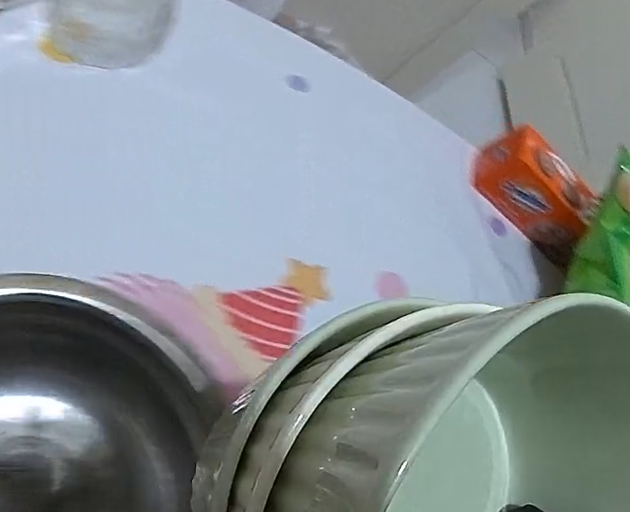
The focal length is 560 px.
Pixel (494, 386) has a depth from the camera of 5.5in.
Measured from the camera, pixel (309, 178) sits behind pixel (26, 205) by 3.8in.
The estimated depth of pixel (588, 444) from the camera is 5.2in.
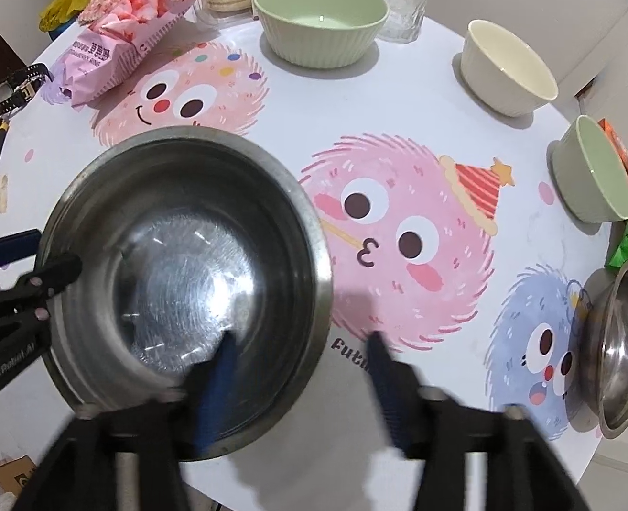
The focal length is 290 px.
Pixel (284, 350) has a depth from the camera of 5.8in.
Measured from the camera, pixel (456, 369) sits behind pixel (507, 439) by 5.1in.
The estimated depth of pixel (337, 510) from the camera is 6.1in.
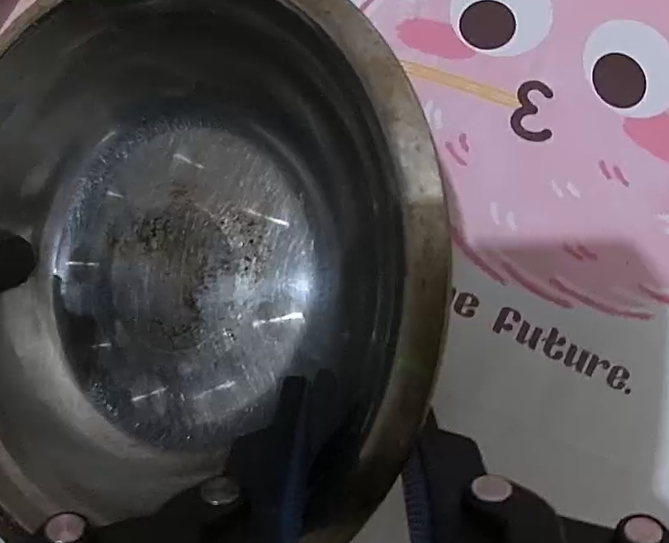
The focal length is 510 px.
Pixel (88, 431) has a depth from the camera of 6.2in.
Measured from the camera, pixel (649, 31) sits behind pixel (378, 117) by 1.3in.
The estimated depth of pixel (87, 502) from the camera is 5.5in.
